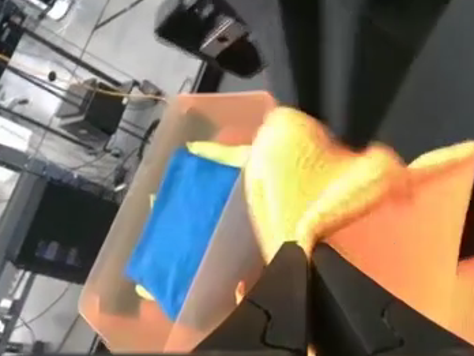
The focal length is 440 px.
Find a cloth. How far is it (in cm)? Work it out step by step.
Location: (198, 184)
Edges: (150, 294), (207, 160)
Span in pixels = √((207 − 150)² + (294 − 160)²) = 146 px
Real span ≈ 14.4 cm
Depth = focal length × real span ÷ span in pixels = 440 × 14.4 ÷ 146 = 43.4 cm
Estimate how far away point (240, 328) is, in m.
0.065
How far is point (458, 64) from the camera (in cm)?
32.7
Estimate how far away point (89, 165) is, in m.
3.028
